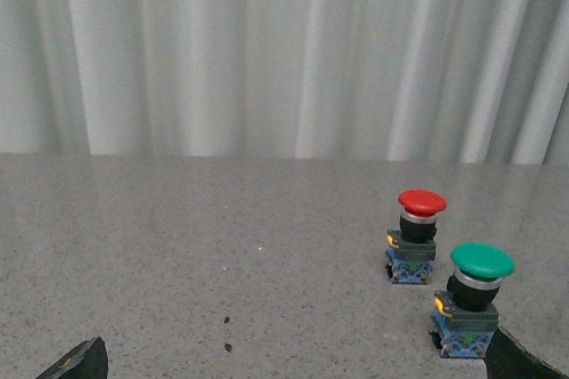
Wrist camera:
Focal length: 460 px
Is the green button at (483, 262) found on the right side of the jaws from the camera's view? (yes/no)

Yes

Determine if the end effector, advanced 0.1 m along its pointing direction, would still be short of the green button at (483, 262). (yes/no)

Yes

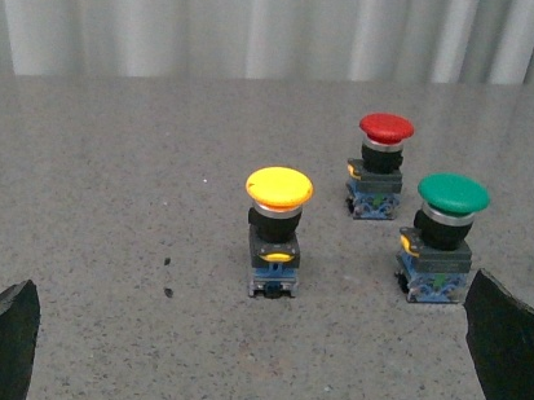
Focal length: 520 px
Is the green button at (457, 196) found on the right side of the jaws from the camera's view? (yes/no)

Yes

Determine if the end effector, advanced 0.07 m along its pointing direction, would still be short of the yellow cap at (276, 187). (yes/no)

Yes

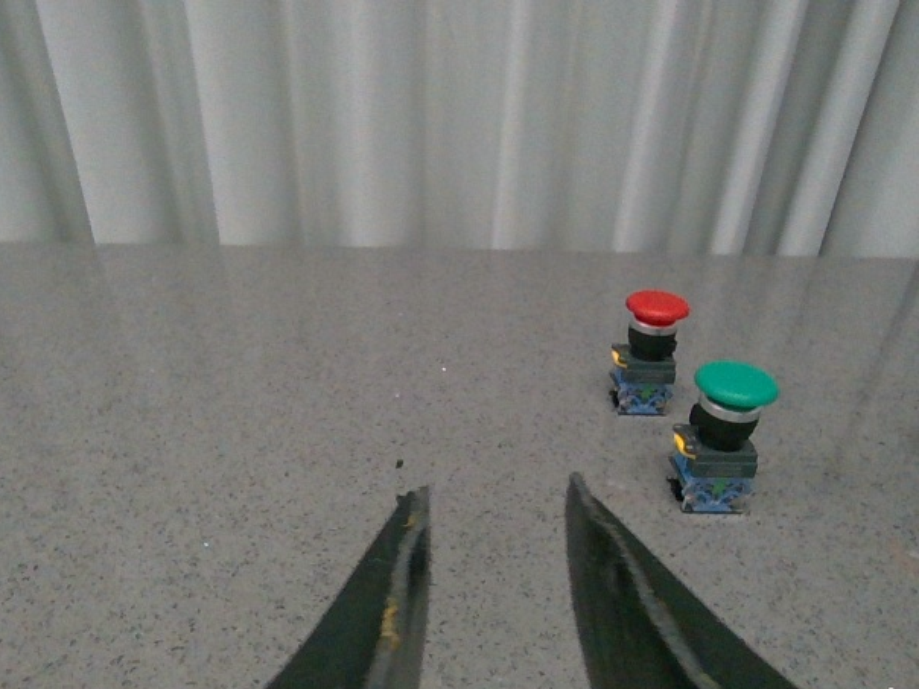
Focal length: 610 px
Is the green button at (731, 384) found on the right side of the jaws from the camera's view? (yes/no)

Yes

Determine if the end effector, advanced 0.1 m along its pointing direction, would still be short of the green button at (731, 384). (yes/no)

Yes

